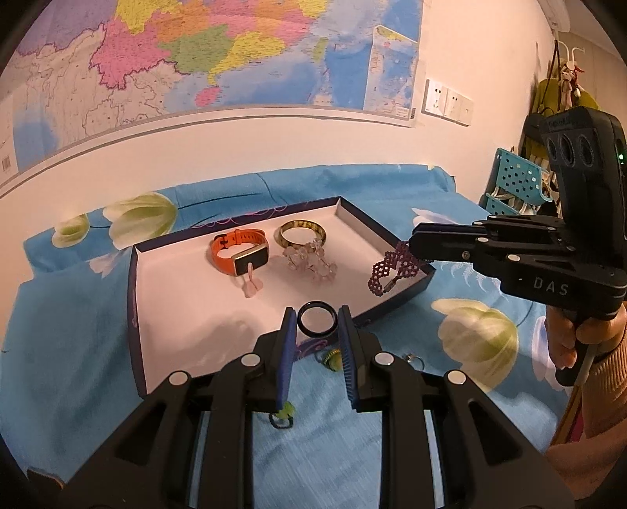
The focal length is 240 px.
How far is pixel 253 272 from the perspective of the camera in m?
0.253

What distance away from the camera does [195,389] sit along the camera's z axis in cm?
6.5

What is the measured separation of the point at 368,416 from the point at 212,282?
19.4cm

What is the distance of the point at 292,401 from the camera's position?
0.155 m

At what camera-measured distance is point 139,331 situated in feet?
0.524

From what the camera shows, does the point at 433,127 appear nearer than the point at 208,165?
No

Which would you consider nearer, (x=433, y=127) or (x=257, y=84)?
(x=257, y=84)

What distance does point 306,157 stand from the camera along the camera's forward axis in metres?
0.403

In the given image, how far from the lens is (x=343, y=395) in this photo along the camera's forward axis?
6.38 inches

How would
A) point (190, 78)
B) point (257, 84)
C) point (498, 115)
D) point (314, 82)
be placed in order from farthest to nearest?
point (498, 115) > point (314, 82) > point (257, 84) > point (190, 78)

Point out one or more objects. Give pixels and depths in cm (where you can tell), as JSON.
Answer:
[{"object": "green-stone ring", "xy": [331, 358]}, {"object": "dark green ring", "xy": [282, 417]}, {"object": "orange watch", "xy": [239, 251]}, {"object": "turquoise perforated rack", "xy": [517, 185], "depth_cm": 70.5}, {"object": "pale pink bead bracelet", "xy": [314, 260]}, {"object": "purple bead bracelet", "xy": [387, 270]}]

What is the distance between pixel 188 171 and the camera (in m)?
0.316

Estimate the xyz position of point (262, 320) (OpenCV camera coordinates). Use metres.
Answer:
(-0.048, 0.062, 0.210)

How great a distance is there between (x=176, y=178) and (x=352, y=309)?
1.018 feet

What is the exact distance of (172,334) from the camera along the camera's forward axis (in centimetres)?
17.9

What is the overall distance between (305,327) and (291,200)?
30.6 centimetres

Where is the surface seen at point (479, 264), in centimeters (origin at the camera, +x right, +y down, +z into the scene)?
(9.4, 0.7, 11.6)

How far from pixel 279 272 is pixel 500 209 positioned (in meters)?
1.018
